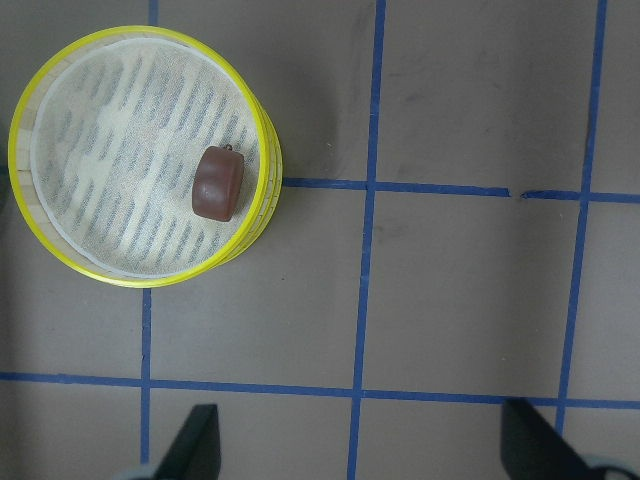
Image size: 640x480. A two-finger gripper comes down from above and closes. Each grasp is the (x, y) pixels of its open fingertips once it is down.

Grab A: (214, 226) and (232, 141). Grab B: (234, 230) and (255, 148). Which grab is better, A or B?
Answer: A

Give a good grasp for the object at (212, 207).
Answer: [[196, 218], [247, 149]]

